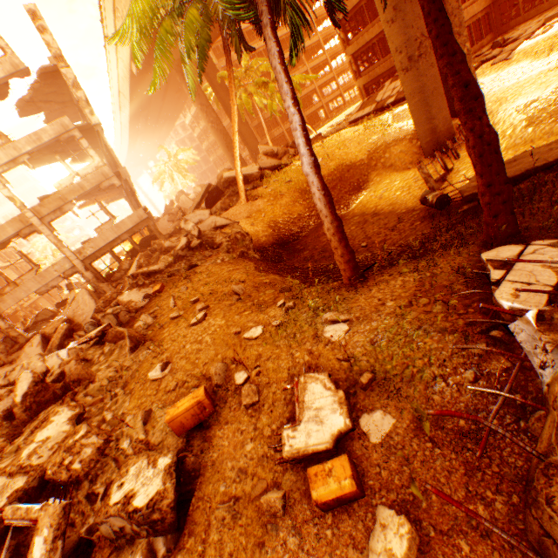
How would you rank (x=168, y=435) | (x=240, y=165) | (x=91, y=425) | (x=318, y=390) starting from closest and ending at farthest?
(x=318, y=390) → (x=168, y=435) → (x=91, y=425) → (x=240, y=165)

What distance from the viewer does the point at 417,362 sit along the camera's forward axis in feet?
12.5

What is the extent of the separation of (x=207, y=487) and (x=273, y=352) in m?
2.25

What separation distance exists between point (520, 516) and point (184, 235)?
1654 centimetres

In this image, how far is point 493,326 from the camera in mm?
3830

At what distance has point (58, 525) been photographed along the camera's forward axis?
143 inches

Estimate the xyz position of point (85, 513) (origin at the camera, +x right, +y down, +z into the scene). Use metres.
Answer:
(-3.22, 3.88, 4.62)

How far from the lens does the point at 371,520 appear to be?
9.18ft

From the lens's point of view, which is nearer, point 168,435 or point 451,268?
point 168,435

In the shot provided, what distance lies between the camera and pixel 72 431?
233 inches

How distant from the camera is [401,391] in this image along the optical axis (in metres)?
3.64

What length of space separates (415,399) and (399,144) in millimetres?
17703

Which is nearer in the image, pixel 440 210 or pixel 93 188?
pixel 440 210

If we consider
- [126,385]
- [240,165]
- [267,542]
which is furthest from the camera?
[240,165]

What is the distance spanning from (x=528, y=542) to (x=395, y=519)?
1.29 meters

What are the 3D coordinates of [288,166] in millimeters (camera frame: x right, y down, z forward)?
(690, -8505, 21016)

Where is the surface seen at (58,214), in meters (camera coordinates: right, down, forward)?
(-12.91, -3.81, 16.36)

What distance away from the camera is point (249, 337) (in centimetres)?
595

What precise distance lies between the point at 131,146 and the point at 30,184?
34165mm

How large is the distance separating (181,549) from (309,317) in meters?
3.96

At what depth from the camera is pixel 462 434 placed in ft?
9.96

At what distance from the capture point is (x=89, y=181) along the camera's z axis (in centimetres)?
1670

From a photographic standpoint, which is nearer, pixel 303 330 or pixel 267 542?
pixel 267 542
